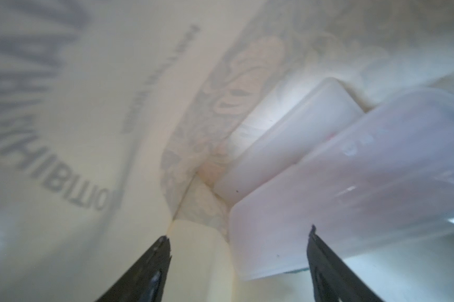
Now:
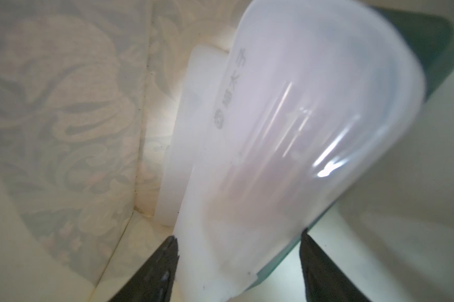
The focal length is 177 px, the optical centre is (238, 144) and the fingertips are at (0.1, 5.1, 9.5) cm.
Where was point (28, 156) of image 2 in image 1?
[196, 113]
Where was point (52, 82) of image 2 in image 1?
[241, 73]
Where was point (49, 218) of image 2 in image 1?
[170, 157]
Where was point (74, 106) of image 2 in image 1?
[236, 90]
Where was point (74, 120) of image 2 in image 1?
[228, 99]
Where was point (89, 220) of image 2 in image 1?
[178, 169]
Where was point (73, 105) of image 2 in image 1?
[236, 90]
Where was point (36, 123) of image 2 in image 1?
[216, 95]
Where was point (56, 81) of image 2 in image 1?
[243, 73]
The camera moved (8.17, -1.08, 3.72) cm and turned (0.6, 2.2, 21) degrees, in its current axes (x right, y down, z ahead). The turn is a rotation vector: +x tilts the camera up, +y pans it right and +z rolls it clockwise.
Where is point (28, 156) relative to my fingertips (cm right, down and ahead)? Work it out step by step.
In image 1: (196, 113)
Lens distortion: small
With the camera's turn undone = (196, 113) rotated by (-0.6, -2.2, -21) degrees = (181, 133)
Shift in x = 181 - 28 = 153 px
Pixels from centre = 181 - 238 = -57 px
Depth = (focal length * move right - pixels from centre * move ahead) / shift = (177 * 8.17 - (-57) * 3.72) / 153 = (1446.09 - (-212.04)) / 153 = 1658.13 / 153 = 10.8 cm
Right of the camera = (x - centre x) * depth / focal length = (28 - 238) * 10.8 / 177 = -12.8 cm
Down from the camera = (y - centre y) * depth / focal length = (156 - 144) * 10.8 / 177 = 0.7 cm
From the fingertips = (right, down, depth) - fingertips = (-12.8, 0.7, 10.8) - (0.1, 5.1, 9.5) = (-12.9, -4.4, 1.3) cm
Between the fingers? no
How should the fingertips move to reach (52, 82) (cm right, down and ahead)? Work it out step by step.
In image 1: (241, 73)
Lens distortion: small
With the camera's turn undone = (241, 73) rotated by (-0.6, -2.2, -21) degrees = (209, 80)
Shift in x = 209 - 52 = 157 px
Pixels from centre = 209 - 238 = -29 px
Depth = (focal length * move right - pixels from centre * move ahead) / shift = (177 * 8.17 - (-29) * 3.72) / 157 = (1446.09 - (-107.88)) / 157 = 1553.97 / 157 = 9.9 cm
Right of the camera: about -10.5 cm
Down from the camera: about -3.2 cm
From the fingertips = (right, down, depth) - fingertips = (-10.5, -3.2, 9.9) - (0.1, 5.1, 9.5) = (-10.6, -8.3, 0.4) cm
Between the fingers? no
